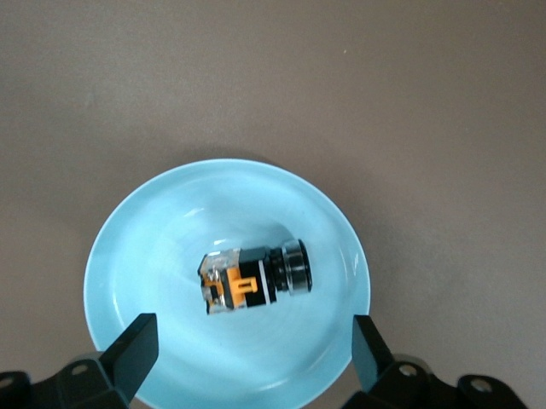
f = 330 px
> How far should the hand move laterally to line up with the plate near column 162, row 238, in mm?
left 66
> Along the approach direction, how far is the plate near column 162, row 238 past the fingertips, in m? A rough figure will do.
0.06
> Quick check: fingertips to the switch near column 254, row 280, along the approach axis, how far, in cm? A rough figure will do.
3
